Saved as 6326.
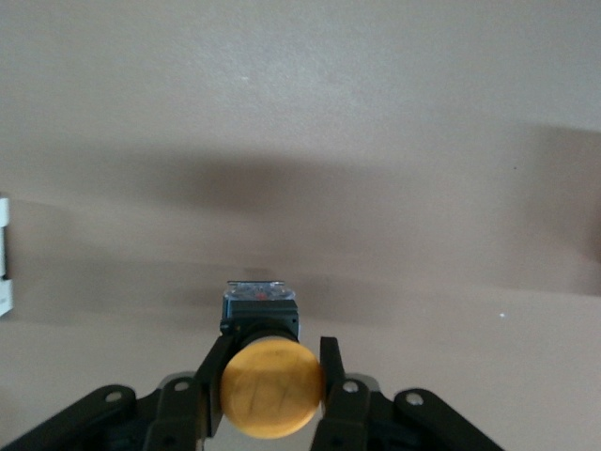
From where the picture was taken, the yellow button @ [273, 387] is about 126 millimetres away.
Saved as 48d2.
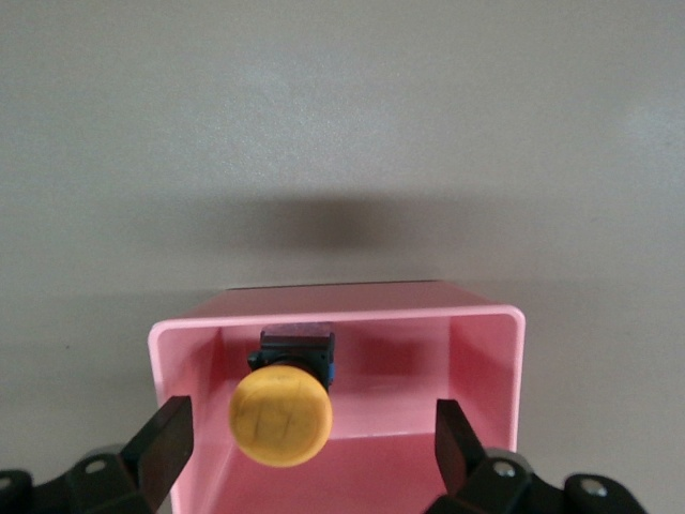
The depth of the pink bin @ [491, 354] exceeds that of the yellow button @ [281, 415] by 34 millimetres.
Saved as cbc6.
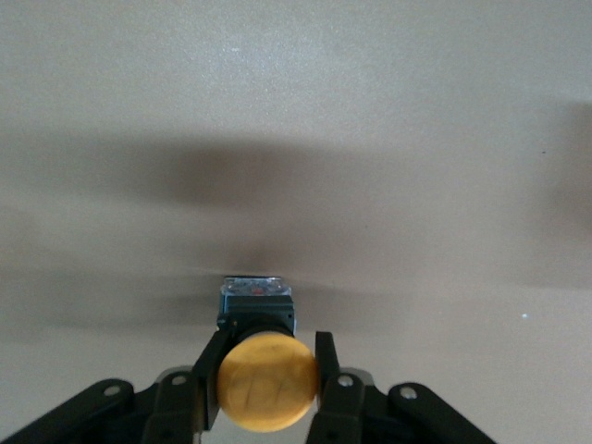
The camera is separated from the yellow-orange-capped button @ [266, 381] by 128 millimetres.
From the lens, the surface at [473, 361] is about 237 millimetres away.
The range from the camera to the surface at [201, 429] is 111 millimetres.
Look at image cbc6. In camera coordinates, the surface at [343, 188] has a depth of 194 millimetres.
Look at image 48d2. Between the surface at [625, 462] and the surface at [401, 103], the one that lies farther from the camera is the surface at [625, 462].
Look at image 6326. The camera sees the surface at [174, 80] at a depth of 203 millimetres.
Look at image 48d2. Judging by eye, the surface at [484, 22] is 206 millimetres from the camera.
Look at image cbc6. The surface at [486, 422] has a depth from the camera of 253 millimetres.
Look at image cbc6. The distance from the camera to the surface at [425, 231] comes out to 207 millimetres.
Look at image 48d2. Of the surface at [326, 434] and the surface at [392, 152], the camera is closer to the surface at [326, 434].
